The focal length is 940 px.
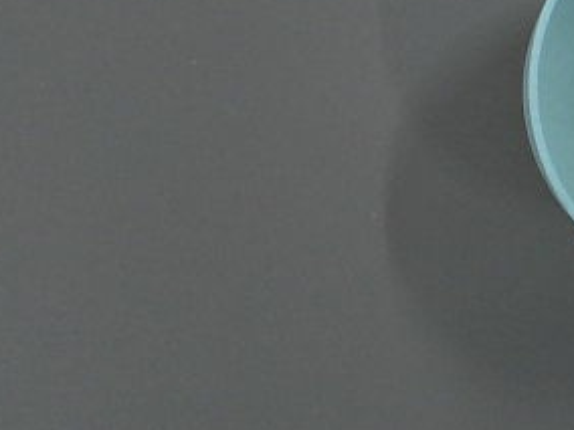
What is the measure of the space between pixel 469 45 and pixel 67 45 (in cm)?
14.7

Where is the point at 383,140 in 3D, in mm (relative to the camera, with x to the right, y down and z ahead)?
(36, -28, 347)

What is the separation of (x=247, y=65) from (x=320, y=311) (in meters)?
0.094

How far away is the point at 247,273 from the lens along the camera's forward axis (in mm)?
347

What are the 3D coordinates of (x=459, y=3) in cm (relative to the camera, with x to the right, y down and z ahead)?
(6.5, -8.0, 34.5)

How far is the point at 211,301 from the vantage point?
0.347m

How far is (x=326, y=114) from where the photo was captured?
1.132 feet

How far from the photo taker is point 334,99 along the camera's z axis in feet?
1.131

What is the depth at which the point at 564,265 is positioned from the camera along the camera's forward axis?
352 mm

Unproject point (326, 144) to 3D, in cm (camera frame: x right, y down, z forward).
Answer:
(1.4, -2.6, 34.6)

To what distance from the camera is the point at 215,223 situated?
346 millimetres

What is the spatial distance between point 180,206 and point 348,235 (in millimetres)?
62

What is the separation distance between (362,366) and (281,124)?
94 millimetres

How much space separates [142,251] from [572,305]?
161 mm

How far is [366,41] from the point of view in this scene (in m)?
0.344

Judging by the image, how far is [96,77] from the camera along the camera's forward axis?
0.340 m

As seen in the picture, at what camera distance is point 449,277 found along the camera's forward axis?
0.351 metres

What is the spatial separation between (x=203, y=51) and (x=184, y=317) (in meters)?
0.096
